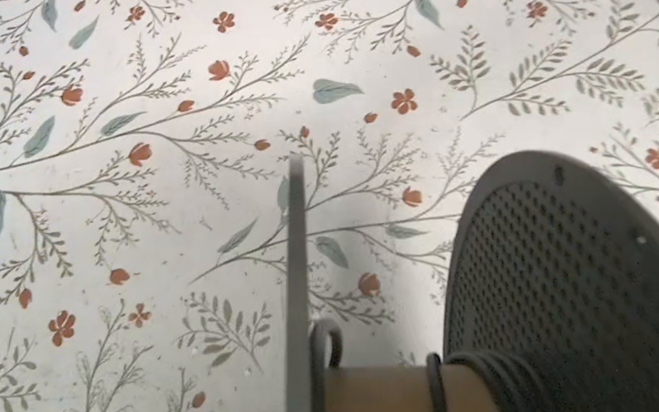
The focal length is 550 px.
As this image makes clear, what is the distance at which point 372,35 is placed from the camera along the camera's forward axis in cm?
36.6

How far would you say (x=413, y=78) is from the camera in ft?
1.152

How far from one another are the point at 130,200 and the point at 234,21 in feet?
0.452

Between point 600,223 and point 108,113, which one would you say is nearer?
point 600,223

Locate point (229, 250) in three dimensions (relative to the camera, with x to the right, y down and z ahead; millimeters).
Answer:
(-58, 22, 323)

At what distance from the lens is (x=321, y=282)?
1.020 ft

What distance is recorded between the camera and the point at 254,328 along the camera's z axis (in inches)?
12.05

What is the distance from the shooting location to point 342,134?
34.1 centimetres

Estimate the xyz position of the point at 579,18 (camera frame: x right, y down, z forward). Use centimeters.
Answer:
(15.9, -11.4, 35.4)

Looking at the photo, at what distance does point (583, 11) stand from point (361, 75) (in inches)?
5.81

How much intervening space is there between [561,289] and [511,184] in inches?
1.38

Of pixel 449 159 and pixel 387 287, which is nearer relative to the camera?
pixel 387 287

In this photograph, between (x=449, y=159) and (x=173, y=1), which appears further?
(x=173, y=1)

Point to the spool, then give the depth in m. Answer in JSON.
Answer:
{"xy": [623, 367], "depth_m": 0.112}

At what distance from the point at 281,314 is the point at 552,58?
22.0cm

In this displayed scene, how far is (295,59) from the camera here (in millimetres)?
365

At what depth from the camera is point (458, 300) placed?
208mm

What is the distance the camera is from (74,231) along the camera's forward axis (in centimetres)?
33.6
